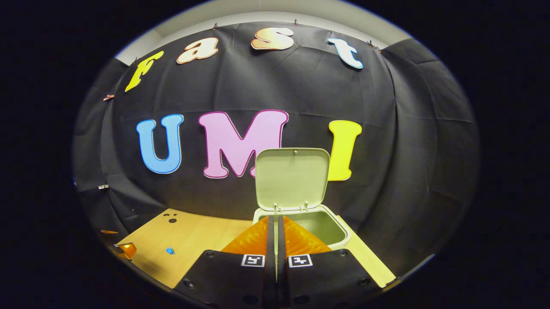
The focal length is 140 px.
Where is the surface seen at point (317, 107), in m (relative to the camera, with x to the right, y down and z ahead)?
(0.166, -0.227, 0.482)

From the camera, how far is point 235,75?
43.5cm

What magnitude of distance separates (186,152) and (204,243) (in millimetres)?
476

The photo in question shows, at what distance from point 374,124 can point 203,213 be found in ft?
3.448

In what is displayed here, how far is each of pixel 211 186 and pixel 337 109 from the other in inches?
25.99

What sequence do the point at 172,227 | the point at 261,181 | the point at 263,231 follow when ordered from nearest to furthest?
1. the point at 263,231
2. the point at 261,181
3. the point at 172,227

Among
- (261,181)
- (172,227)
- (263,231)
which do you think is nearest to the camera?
(263,231)

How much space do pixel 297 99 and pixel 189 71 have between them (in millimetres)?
505

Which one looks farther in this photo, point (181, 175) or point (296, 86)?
point (181, 175)

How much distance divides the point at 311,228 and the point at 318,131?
0.398 meters

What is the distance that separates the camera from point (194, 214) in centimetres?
68.3

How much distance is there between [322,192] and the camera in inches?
13.96

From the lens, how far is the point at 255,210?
63.6 centimetres

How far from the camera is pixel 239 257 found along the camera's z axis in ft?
0.200

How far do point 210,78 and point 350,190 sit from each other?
860 mm

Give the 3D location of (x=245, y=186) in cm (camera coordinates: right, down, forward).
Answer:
(-12.7, 13.7, 57.7)

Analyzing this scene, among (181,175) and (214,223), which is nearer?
(181,175)

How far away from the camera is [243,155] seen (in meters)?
0.526

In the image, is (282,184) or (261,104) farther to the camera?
(261,104)

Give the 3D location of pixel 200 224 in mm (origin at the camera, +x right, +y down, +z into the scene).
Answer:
(-412, 410, 602)

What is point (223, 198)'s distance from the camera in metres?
0.602

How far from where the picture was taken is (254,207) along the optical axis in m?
0.627

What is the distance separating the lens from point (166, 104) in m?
0.422
